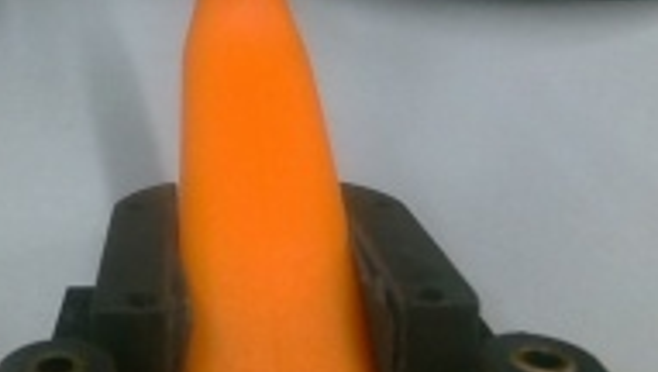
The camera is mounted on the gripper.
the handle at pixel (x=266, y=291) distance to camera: 83mm
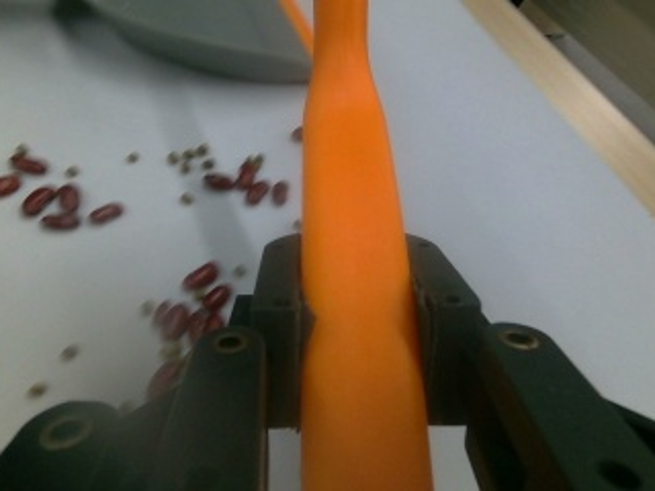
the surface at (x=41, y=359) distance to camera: 151mm
